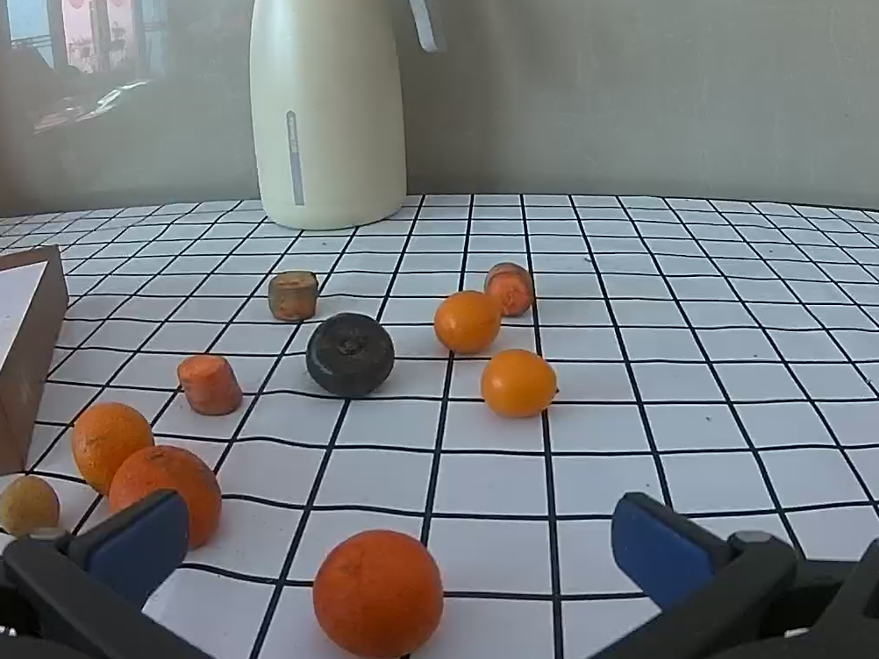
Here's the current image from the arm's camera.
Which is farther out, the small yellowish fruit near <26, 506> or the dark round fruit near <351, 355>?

The dark round fruit.

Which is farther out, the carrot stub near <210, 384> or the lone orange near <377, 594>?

The carrot stub.

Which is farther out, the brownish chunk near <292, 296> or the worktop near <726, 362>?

The brownish chunk.

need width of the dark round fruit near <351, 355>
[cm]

4.3 cm.

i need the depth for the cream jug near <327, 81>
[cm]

49.0 cm.

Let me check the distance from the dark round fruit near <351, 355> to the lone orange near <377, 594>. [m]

0.156 m.

